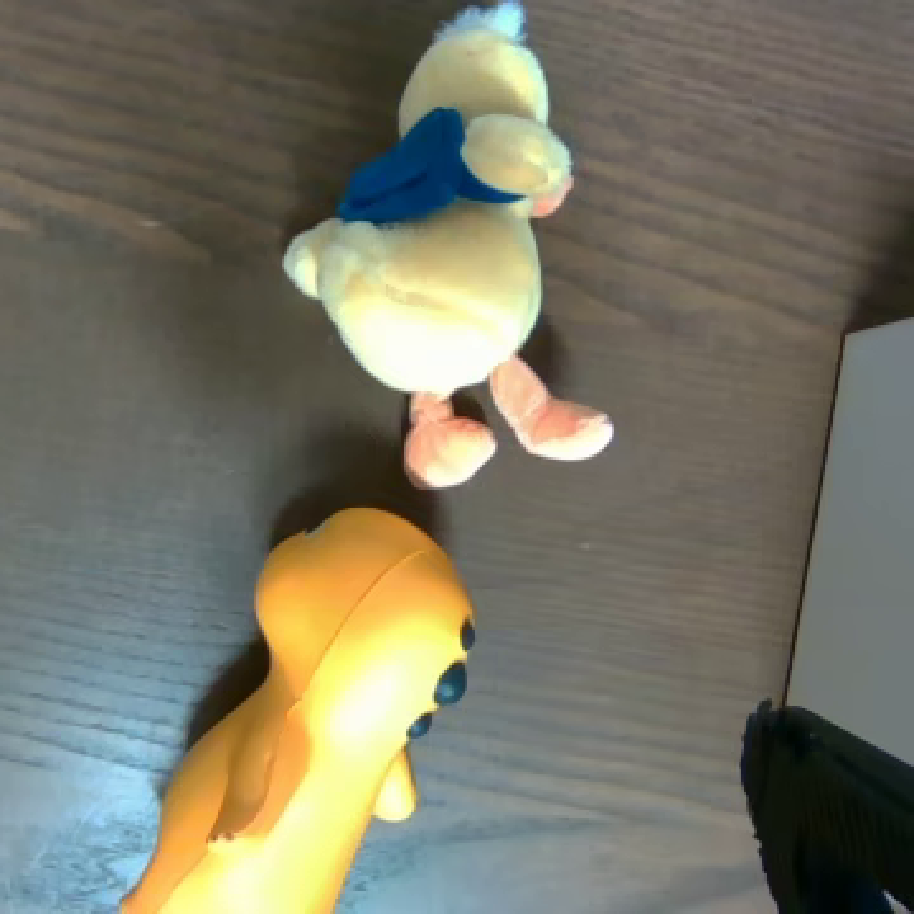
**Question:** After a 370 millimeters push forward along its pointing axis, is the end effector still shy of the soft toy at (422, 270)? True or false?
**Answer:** false

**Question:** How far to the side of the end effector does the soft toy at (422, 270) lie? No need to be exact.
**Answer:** 2 centimeters to the right

